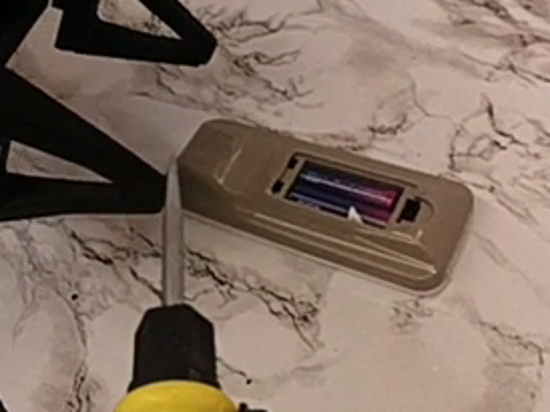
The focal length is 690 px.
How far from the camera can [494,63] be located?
0.331 metres

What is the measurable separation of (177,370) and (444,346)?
0.176m

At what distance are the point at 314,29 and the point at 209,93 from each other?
0.070 meters

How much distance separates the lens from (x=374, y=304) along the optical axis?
10.65 inches

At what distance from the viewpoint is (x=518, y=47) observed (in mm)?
334

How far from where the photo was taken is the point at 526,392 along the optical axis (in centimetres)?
23.6

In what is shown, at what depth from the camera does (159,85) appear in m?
0.371

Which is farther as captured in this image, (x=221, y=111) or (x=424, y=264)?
(x=221, y=111)

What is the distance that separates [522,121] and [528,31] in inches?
2.45

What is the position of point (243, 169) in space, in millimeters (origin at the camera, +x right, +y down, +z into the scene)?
(-13, -15, 296)

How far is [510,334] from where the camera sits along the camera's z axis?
251mm

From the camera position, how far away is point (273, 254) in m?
0.294

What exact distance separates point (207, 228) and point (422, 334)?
0.349 ft

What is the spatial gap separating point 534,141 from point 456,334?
0.099 meters

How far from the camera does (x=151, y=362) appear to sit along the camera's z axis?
0.101m

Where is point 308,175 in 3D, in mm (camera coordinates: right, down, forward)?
(14, -12, 288)

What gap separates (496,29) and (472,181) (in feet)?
0.325

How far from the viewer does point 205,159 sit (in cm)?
30.4

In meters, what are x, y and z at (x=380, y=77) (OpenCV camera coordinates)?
(0.053, -0.063, 0.341)
